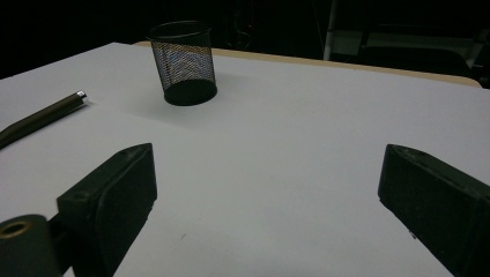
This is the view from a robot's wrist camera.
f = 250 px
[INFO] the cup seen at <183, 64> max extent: 12.8 cm
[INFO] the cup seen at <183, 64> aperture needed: 7.6 cm
